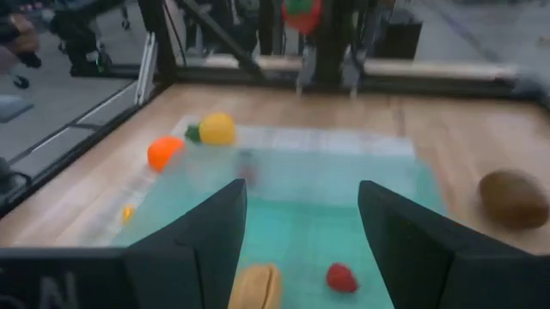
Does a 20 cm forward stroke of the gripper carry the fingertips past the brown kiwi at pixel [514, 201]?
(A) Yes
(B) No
A

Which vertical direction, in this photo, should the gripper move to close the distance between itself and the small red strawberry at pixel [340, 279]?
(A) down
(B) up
A

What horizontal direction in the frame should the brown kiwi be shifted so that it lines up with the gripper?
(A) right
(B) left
B

